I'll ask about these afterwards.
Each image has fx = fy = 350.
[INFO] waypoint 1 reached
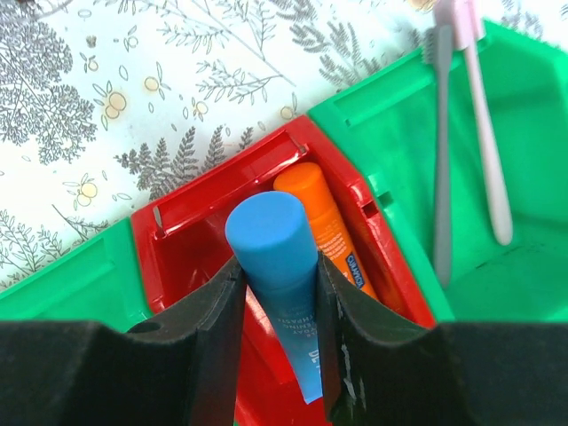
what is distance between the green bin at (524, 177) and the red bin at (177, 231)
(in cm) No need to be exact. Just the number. 22
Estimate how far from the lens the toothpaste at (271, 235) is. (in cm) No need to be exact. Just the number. 11
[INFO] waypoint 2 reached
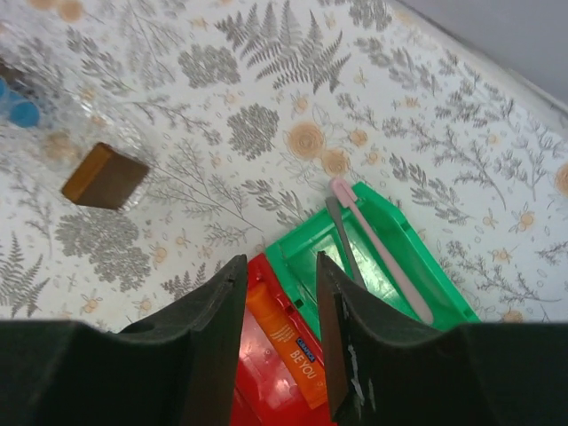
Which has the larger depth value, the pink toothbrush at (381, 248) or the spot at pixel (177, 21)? spot at pixel (177, 21)
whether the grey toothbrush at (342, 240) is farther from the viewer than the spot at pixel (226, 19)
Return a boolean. False
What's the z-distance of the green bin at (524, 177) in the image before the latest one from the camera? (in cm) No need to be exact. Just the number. 23
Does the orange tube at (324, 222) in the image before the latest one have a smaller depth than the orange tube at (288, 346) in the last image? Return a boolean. True
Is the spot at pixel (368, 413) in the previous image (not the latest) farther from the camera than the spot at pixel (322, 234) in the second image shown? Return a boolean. False
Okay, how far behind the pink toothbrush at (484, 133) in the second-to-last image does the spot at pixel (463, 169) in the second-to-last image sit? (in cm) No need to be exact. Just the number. 3
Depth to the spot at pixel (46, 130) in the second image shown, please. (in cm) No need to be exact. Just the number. 40
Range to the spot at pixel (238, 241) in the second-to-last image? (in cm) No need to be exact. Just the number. 11
